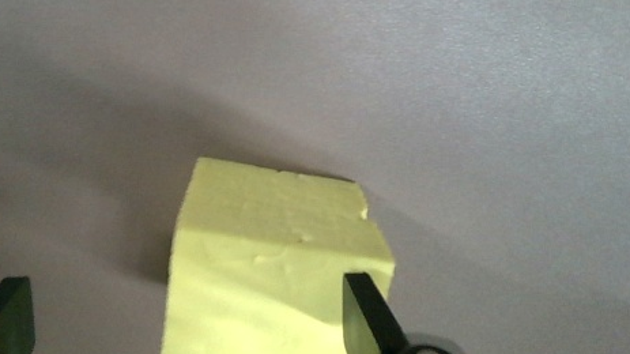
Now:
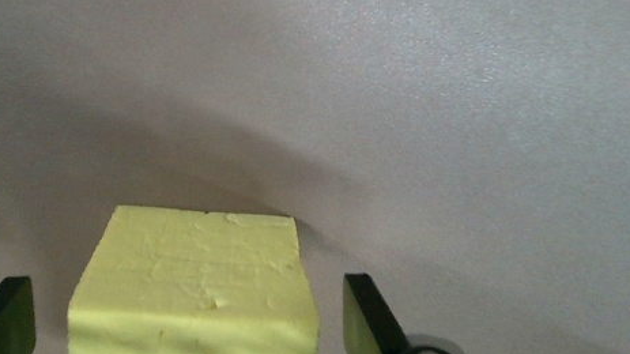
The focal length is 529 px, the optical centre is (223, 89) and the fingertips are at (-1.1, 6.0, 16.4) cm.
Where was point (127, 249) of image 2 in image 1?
[216, 191]
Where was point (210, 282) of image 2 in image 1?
[294, 222]
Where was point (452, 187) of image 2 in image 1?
[500, 158]
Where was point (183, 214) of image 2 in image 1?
[259, 170]
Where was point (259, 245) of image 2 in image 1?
[331, 200]
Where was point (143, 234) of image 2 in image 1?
[228, 181]
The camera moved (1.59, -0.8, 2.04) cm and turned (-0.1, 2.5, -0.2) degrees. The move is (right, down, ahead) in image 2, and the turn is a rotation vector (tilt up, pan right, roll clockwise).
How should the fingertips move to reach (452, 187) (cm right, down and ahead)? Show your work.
In image 1: (500, 158)
Lens distortion: small
Without the rotation = (500, 158) rotated by (0.1, -2.5, 0.2) degrees = (471, 157)
Parallax in y = 157 - 187 = -30 px
Pixels from centre = 157 - 89 = 68 px
Depth = (focal length · move down - pixels from centre · move ahead) / parallax = (529 · (-0.8) - 68 · 2.04) / (-30) = (-423.2 - 138.72) / (-30) = -561.92 / (-30) = 18.7 cm
Right of the camera = (x - centre x) · depth / focal length = (452 - 223) · 18.7 / 529 = 8.1 cm
Down from the camera = (y - centre y) · depth / focal length = (187 - 89) · 18.7 / 529 = 3.5 cm
Offset = (right, down, depth) - fingertips = (8.1, 3.5, 18.7) - (-1.1, 6.0, 16.4) = (9.2, -2.5, 2.3) cm
Between the fingers? no
